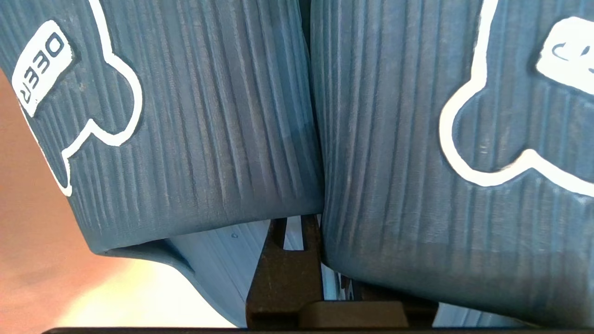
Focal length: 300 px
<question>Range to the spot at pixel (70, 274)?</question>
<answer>Estimated at 30.2 centimeters.</answer>
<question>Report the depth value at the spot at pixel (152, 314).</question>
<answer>The depth is 34.3 centimeters.</answer>
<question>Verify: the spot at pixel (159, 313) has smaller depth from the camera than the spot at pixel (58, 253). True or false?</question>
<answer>False</answer>
